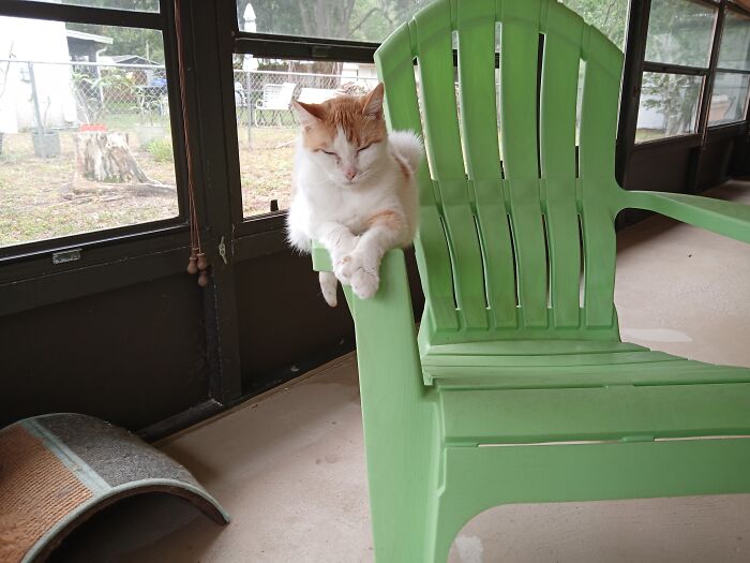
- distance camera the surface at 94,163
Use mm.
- It's 1498 millimeters away.
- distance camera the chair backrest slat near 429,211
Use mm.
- It's 1449 millimeters away.
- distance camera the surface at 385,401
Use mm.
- It's 1103 millimeters away.
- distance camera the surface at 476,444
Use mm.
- It's 1057 millimeters away.
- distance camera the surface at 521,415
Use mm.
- It's 1064 millimeters away.
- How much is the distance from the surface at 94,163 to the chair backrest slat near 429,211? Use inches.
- 25.8 inches
